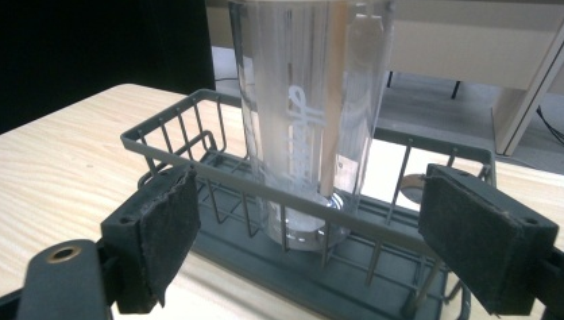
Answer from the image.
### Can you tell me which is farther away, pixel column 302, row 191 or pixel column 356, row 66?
pixel column 302, row 191

